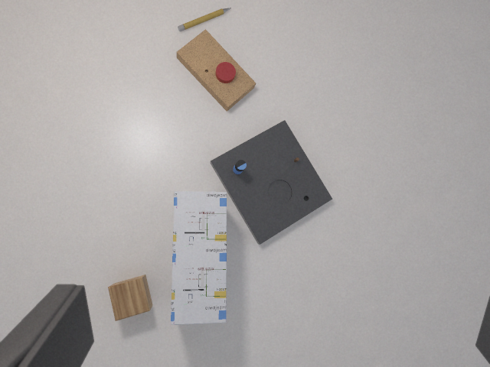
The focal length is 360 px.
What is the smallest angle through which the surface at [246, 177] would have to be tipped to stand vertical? 90 degrees
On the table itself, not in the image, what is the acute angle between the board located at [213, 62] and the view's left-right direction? 46 degrees
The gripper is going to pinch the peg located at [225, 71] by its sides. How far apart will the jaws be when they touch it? 2.9 cm
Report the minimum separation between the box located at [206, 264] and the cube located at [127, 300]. 2.8 cm
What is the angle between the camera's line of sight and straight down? 12 degrees
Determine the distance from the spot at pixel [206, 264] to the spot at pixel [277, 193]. 16.8 cm
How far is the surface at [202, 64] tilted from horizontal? 0 degrees
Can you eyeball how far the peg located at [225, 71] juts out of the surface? 1.0 cm
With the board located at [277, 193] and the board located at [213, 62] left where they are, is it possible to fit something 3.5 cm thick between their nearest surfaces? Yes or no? Yes
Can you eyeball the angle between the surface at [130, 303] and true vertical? 90 degrees
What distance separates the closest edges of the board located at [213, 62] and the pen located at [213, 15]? 1.9 cm
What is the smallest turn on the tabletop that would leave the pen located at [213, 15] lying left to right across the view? 29 degrees
